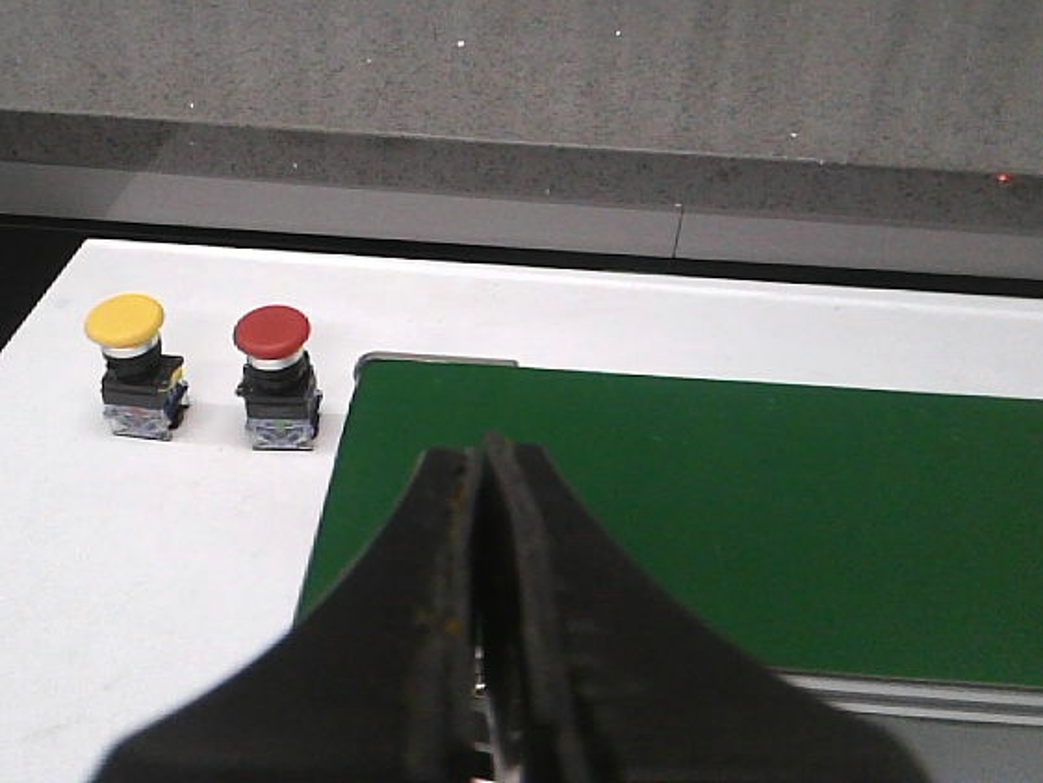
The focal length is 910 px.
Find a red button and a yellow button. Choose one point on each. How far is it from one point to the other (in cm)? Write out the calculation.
Red button: at (271, 333), depth ≈ 46.0 cm
Yellow button: at (127, 320), depth ≈ 46.4 cm
Gap in the image plane ≈ 7.4 cm
Depth gap = 46.4 - 46.0 = 0.4 cm
Distance = sqrt(gap in the image plane^2 + depth gap^2) = sqrt(7.4^2 + 0.4^2) = 7.4 cm
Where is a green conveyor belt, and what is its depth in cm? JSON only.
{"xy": [876, 533], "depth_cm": 37.3}
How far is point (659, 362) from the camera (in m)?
0.561
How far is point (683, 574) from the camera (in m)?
0.357
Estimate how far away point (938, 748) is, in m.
0.344
